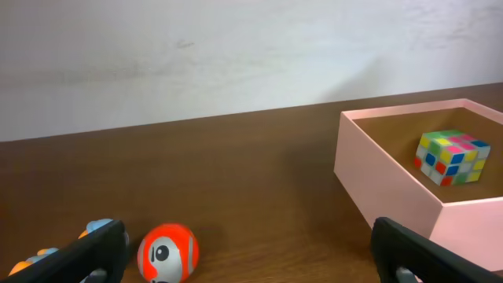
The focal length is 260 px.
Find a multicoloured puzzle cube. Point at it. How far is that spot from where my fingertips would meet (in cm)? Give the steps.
Where the fingertips would meet: pixel (250, 232), depth ~ 9.5 cm
Multicoloured puzzle cube: pixel (451, 153), depth ~ 31.8 cm
Ahead = object depth - fingertip depth = 31.8 - 9.5 = 22.3 cm
Right of the fingertips ~ 25.1 cm
Down from the fingertips ~ -1.9 cm
Distance = sqrt(ahead**2 + right**2 + down**2) = sqrt(22.3**2 + 25.1**2 + (-1.9)**2) = 33.6 cm
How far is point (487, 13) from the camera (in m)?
0.613
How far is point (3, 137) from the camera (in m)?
0.577
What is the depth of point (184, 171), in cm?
42.9
